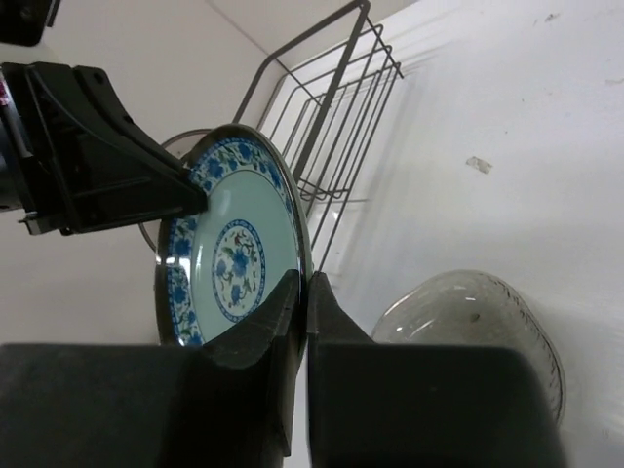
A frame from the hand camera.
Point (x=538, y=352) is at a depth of 25 cm.
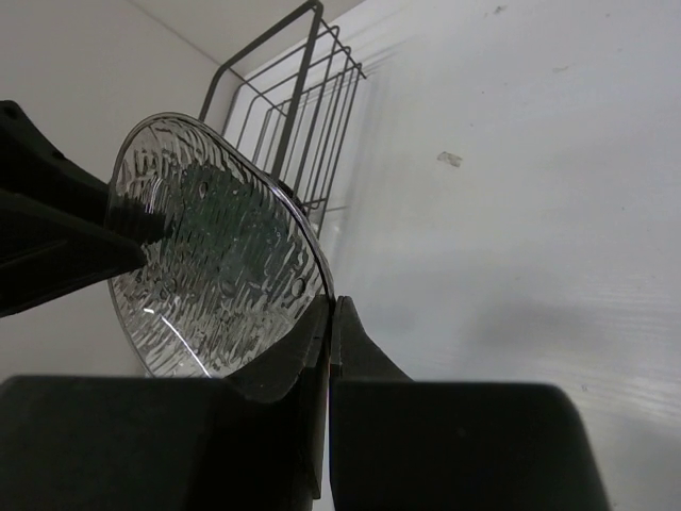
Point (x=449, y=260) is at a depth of 36 cm.
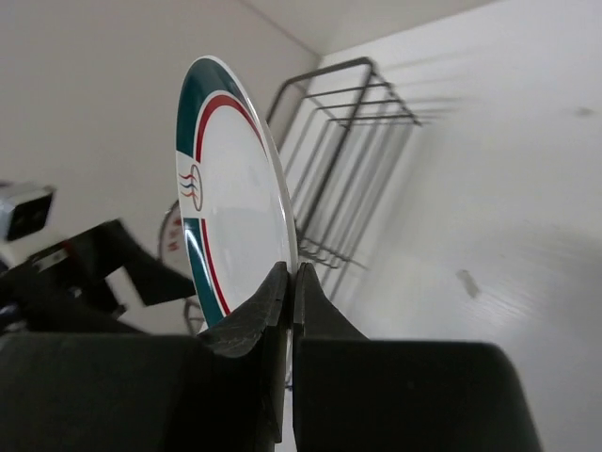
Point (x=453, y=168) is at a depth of 39 cm.
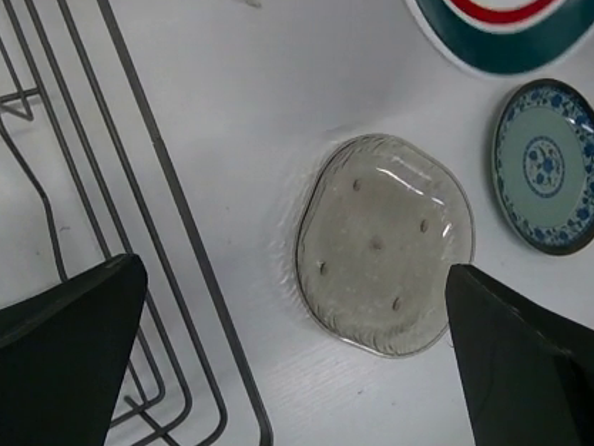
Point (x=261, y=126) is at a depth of 36 cm.
